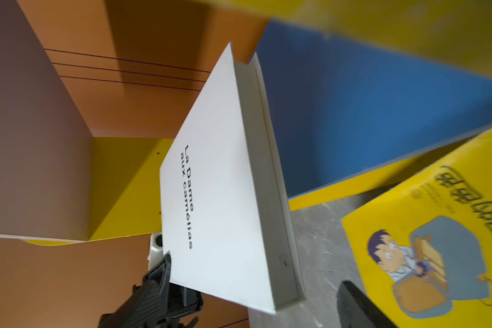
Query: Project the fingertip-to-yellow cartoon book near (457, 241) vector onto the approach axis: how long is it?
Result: 7.7 cm.
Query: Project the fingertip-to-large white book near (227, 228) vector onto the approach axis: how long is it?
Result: 6.1 cm.
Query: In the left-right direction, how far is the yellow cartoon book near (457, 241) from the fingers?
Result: Right by 18.3 cm.
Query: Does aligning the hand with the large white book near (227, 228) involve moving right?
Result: No.
